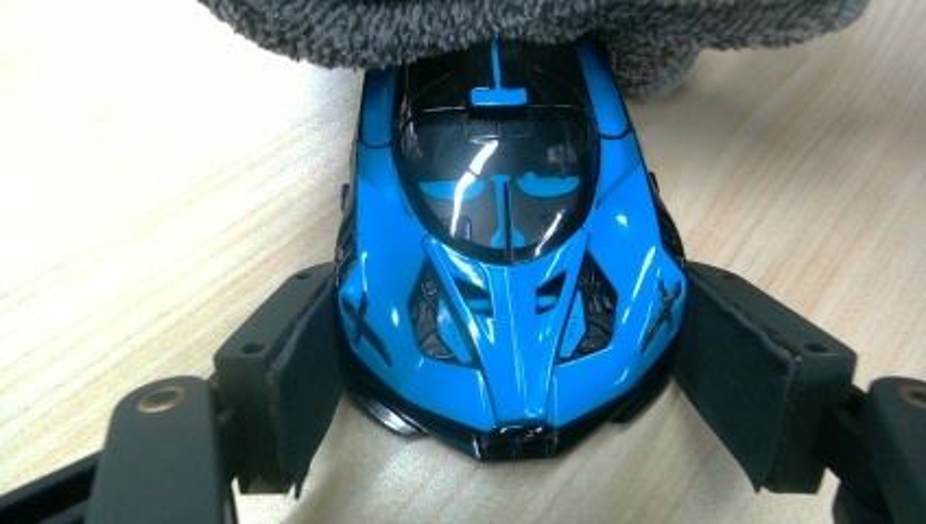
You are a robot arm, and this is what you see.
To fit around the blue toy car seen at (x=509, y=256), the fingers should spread 6.1 centimetres.
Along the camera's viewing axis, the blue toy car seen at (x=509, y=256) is 8.2 centimetres out.
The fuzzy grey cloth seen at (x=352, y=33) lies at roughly 8.8 centimetres from the camera.
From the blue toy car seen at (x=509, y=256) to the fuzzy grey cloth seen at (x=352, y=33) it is 5.1 centimetres.
